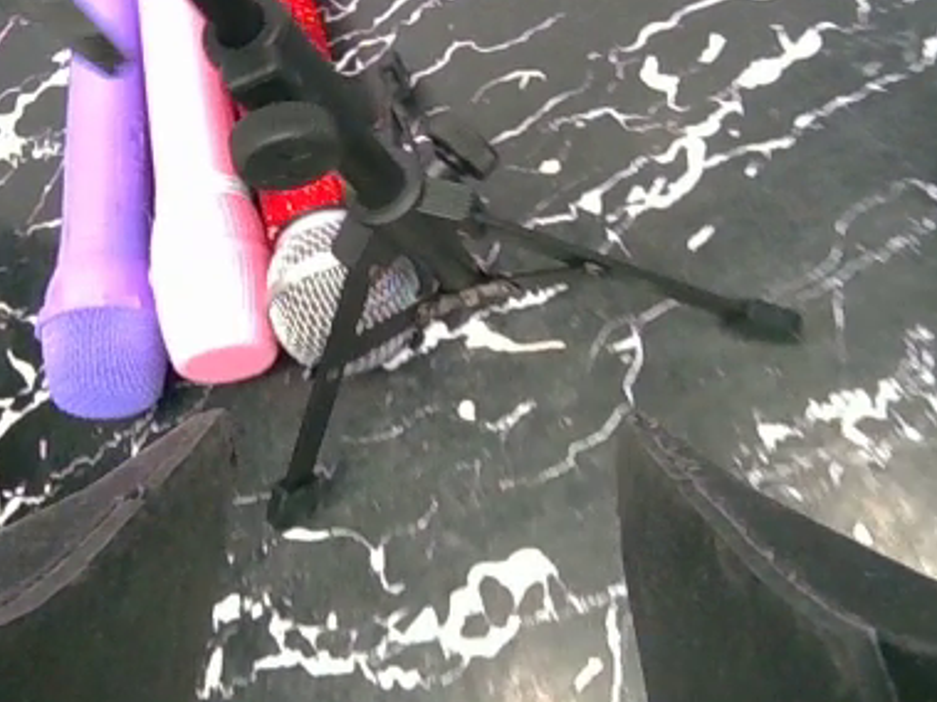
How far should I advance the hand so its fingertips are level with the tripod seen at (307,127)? roughly 7.8 centimeters
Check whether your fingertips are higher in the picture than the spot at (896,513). yes
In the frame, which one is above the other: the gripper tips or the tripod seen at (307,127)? the tripod seen at (307,127)
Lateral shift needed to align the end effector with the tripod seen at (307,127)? left 2.4 centimeters
